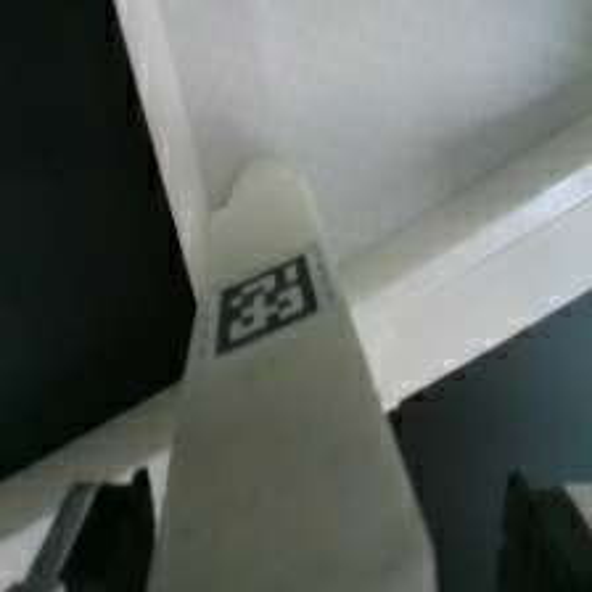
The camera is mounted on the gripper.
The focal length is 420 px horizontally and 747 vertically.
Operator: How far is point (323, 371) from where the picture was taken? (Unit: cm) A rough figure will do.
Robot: Approx. 7 cm
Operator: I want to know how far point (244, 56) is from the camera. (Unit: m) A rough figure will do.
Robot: Approx. 0.15 m
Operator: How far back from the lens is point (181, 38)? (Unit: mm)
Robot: Approx. 151 mm
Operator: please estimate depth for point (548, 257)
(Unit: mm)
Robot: Approx. 154 mm
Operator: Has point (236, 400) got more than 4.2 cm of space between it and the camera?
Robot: Yep
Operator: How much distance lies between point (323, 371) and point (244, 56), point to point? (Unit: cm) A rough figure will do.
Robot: Approx. 11 cm
